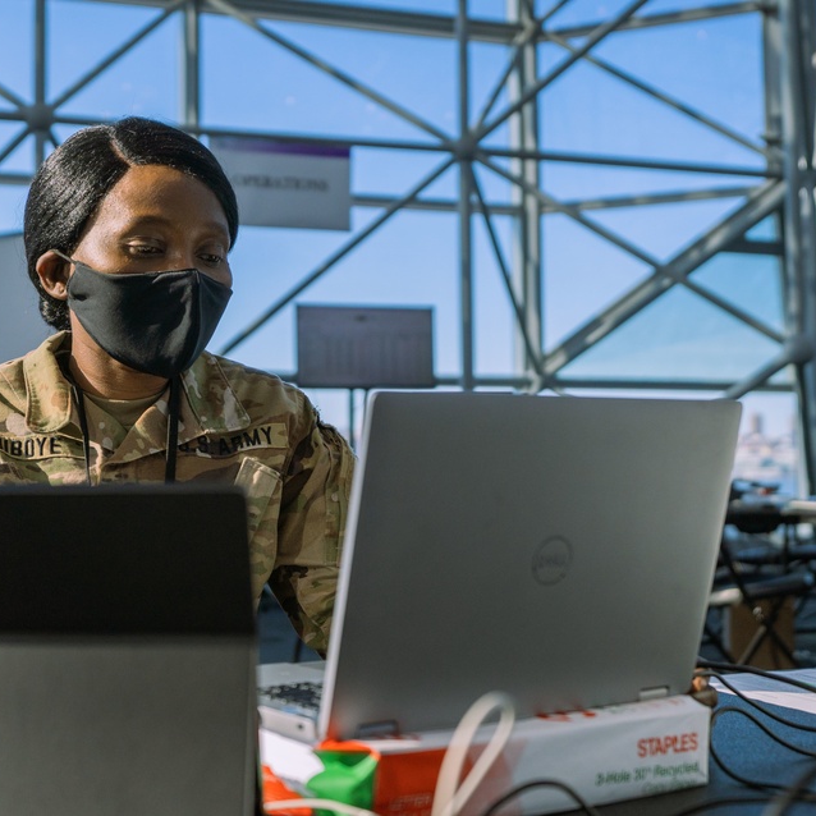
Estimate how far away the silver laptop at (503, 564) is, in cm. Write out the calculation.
Endpoints: (339, 570), (715, 570)
Actual size ≈ 24.1 cm
Apparent size = 715 - 339 = 376 px
Focal length ≈ 1080 px
Distance from the camera = focal length * actual size / apparent size = 1080 * 24.1 / 376 = 69.2 cm
